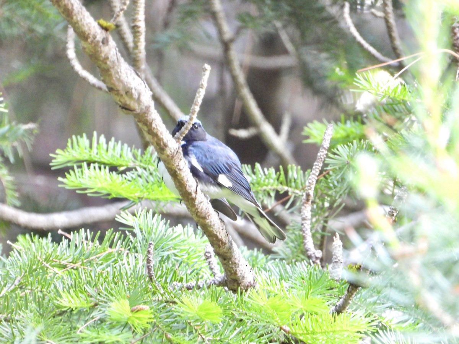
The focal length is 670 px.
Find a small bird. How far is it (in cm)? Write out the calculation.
Position in the image: (220, 178)
Edge pixels: (175, 126), (280, 239)
Apparent span = √((280 - 175)² + (239 - 126)²) = 154 px
True span ≈ 12.8 cm
Distance from the camera = focal length · true span / apparent span = 670 · 12.8 / 154 = 55.7 cm
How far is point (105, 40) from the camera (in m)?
0.307
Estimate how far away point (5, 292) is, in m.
0.357
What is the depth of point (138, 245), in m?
0.397
